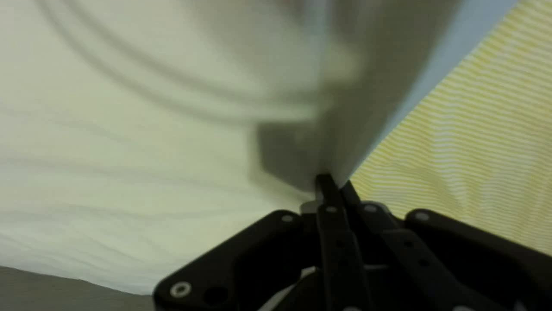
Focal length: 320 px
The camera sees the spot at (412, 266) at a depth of 3 inches.
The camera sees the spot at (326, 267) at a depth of 3 inches.
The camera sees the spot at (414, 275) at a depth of 3 inches.
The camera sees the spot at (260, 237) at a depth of 4 inches.
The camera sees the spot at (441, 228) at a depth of 4 inches.
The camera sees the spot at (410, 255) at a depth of 4 inches.
